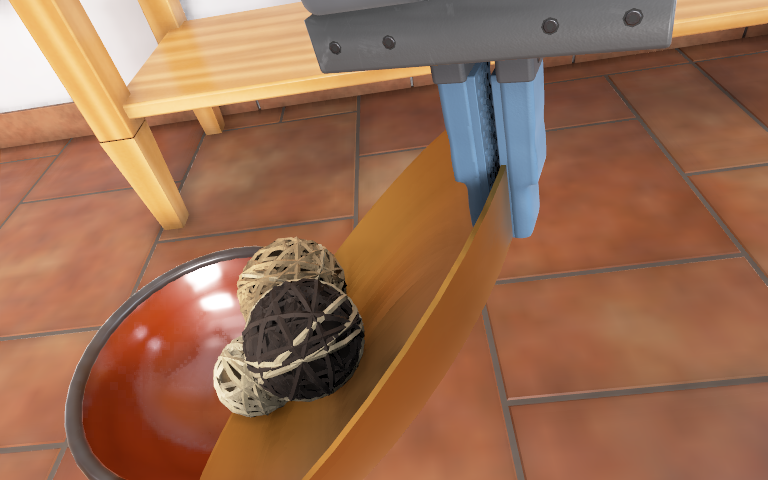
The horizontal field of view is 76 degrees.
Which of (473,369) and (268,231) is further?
(268,231)

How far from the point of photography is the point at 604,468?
1.344 feet

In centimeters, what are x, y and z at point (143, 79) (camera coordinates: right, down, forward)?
(-31.9, -21.3, 64.6)

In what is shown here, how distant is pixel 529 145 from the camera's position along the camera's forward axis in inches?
7.05

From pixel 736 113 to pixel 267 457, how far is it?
2.640 ft

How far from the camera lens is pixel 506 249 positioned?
0.204m

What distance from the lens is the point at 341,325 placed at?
0.978ft

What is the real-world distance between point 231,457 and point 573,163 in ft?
1.936

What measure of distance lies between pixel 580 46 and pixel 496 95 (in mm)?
38

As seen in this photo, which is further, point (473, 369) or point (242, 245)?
point (242, 245)

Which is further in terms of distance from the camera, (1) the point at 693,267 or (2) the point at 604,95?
(2) the point at 604,95

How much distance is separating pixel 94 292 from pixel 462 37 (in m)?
0.668

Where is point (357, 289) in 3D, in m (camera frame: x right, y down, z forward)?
(-0.023, 0.042, 0.415)

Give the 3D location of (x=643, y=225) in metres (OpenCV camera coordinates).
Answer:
(0.319, -0.018, 0.599)

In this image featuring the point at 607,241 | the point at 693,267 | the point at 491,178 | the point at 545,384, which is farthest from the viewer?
the point at 607,241

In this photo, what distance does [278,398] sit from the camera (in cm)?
34.3

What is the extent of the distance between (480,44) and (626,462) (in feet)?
1.314

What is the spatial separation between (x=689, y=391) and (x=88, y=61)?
2.307 ft

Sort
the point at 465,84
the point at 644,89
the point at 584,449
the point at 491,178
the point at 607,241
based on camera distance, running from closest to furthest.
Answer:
the point at 465,84
the point at 491,178
the point at 584,449
the point at 607,241
the point at 644,89

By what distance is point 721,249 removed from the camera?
0.555m

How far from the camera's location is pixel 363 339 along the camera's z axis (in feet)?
1.057

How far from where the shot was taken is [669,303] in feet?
1.688

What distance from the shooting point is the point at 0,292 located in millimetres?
684
